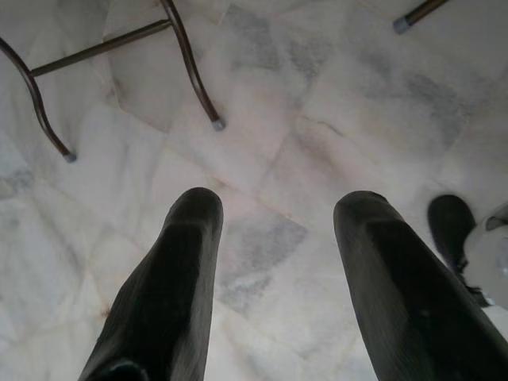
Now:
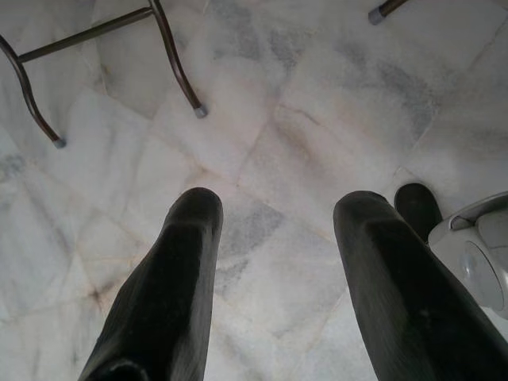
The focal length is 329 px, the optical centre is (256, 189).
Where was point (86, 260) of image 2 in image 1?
[98, 278]
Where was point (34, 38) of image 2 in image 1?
[45, 52]
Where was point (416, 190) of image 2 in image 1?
[450, 202]
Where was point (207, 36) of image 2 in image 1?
[224, 47]
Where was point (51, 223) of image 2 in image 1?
[62, 240]
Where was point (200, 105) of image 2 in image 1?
[218, 118]
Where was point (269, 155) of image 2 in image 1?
[291, 168]
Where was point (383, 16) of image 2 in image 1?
[410, 25]
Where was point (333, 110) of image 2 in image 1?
[358, 121]
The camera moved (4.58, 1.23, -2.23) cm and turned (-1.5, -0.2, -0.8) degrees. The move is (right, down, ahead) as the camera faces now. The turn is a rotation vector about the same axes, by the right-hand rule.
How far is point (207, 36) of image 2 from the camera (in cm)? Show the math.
In image 1: (224, 47)
Lens distortion: small
With the camera's turn undone = (224, 47) rotated by (1.5, 0.2, 0.8) degrees = (227, 36)
Parallax in x = 227 − 207 = 20 px
Pixels from centre = 227 − 256 = -29 px
Depth = (focal length × move right − pixels from centre × move ahead) ÷ parallax = (329 × 4.58 − (-29) × (-2.23)) ÷ 20 = (1506.82 − 64.67) ÷ 20 = 1442.15 ÷ 20 = 72.1 cm
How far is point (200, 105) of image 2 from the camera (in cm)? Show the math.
In image 1: (218, 118)
Lens distortion: small
With the camera's turn undone = (218, 118) rotated by (1.5, 0.2, 0.8) degrees = (220, 108)
Parallax in x = 220 − 200 = 20 px
Pixels from centre = 220 − 256 = -36 px
Depth = (focal length × move right − pixels from centre × move ahead) ÷ parallax = (329 × 4.58 − (-36) × (-2.23)) ÷ 20 = (1506.82 − 80.28) ÷ 20 = 1426.54 ÷ 20 = 71.3 cm
